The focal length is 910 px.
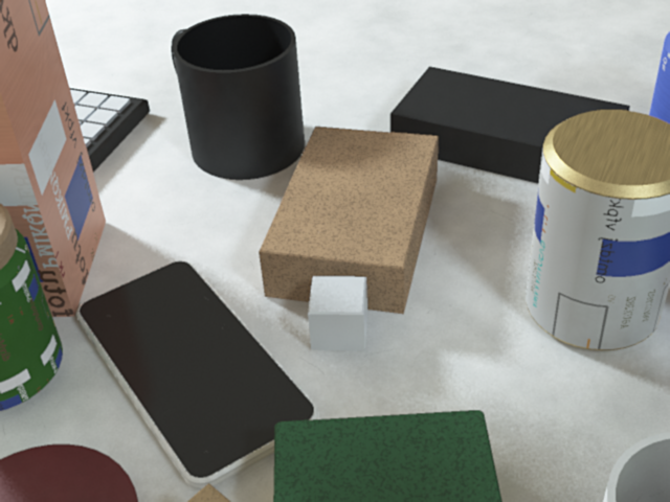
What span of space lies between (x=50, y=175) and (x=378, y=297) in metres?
0.193

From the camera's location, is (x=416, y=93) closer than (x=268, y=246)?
No

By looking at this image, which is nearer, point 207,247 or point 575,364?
point 575,364

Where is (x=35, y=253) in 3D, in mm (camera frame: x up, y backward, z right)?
(-1, -497, -164)

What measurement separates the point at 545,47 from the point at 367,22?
0.156m

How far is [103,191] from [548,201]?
316 mm

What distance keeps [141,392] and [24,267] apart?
88 millimetres

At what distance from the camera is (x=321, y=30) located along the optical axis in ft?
2.584

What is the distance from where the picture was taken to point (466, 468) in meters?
0.391

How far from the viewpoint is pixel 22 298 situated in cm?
44.7

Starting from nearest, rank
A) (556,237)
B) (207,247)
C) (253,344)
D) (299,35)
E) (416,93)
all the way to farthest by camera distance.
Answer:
(556,237) < (253,344) < (207,247) < (416,93) < (299,35)

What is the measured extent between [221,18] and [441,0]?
268 millimetres

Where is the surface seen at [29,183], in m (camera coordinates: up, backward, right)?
(0.035, -0.466, -0.157)

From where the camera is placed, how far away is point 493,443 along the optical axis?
0.445 m

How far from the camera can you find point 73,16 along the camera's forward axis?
0.834 m

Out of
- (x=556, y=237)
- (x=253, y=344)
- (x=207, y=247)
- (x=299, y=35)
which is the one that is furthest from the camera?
(x=299, y=35)

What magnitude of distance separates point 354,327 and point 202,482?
115 millimetres

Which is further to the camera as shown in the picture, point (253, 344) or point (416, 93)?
point (416, 93)

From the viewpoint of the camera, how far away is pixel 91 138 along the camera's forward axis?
0.645 meters

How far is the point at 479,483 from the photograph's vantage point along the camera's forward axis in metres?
0.385

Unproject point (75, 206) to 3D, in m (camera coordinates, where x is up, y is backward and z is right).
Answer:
(0.026, -0.536, -0.153)

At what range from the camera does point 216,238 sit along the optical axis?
577 mm

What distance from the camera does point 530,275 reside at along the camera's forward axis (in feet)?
1.631
